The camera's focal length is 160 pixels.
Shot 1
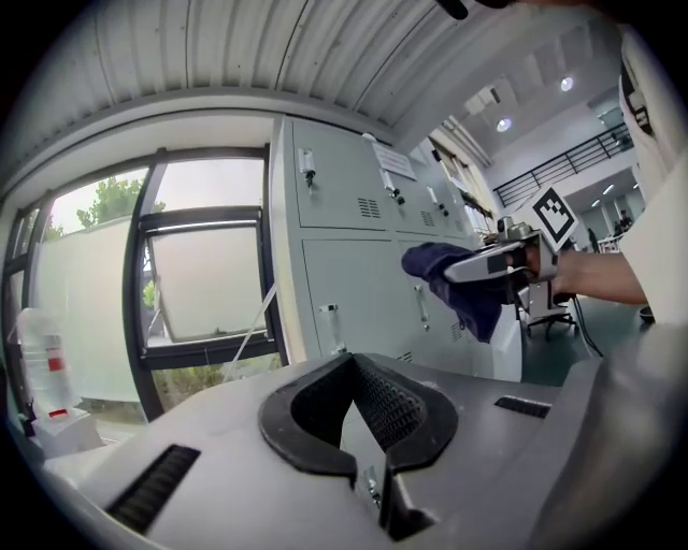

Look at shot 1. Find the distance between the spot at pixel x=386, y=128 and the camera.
Around 133.5 centimeters.
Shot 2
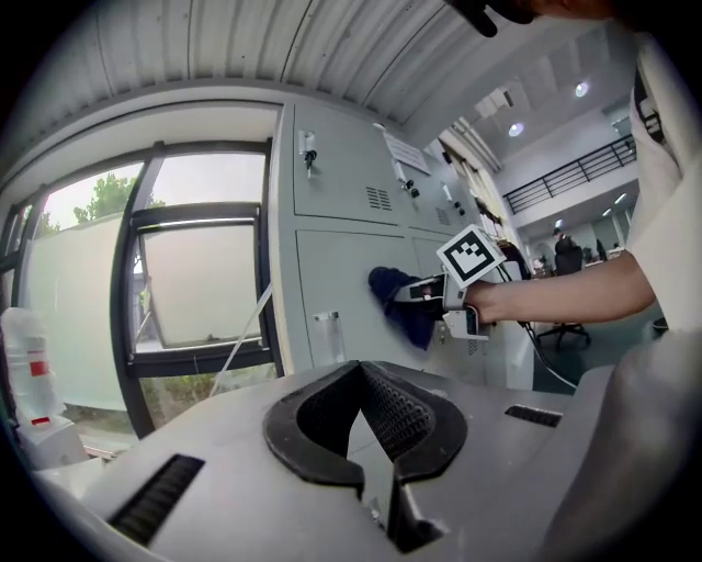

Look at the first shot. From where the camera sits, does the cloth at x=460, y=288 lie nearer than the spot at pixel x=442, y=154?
yes
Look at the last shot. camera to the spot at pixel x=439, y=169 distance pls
I'd say 65.3 centimeters.
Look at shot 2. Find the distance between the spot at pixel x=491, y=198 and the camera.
Maybe 405.9 centimeters.
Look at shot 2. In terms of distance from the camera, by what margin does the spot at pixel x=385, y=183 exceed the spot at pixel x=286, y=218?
14.9 centimeters.
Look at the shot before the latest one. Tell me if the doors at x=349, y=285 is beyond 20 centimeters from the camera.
yes
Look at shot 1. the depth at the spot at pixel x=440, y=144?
It's 342.7 centimeters away.
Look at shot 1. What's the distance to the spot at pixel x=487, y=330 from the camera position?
Maybe 17.8 centimeters.
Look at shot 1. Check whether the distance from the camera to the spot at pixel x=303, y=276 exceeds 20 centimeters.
yes
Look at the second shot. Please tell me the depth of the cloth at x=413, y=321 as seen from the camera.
29.0 centimeters, roughly.
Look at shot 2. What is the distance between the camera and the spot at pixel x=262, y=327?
Somewhere near 77.6 centimeters.
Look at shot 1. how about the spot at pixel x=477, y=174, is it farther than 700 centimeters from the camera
no
